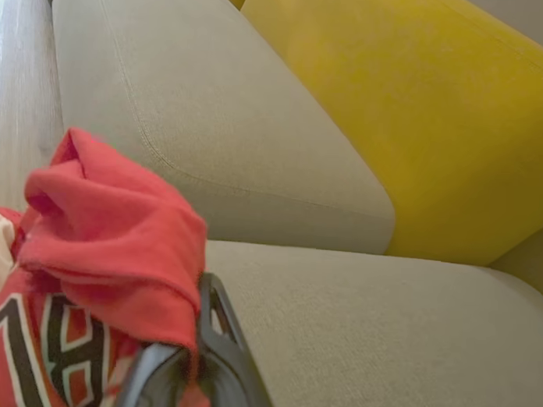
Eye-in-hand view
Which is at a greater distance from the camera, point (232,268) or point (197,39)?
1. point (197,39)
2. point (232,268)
1
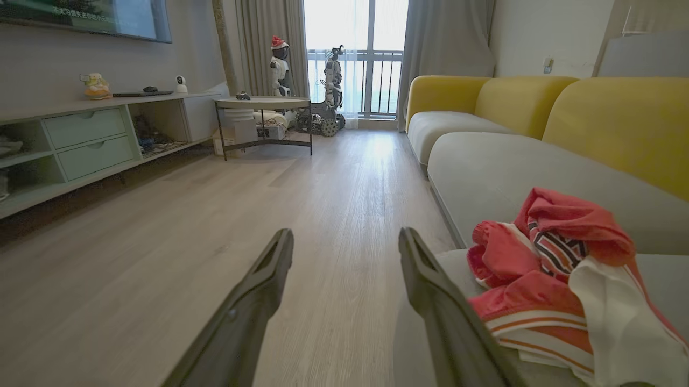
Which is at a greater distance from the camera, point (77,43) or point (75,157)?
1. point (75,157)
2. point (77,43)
2
